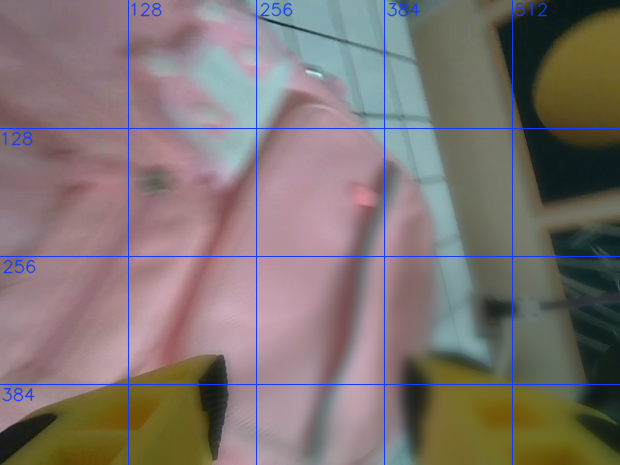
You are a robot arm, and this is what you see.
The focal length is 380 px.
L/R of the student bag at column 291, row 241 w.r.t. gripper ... left
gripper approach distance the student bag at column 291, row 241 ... 13.4 centimeters
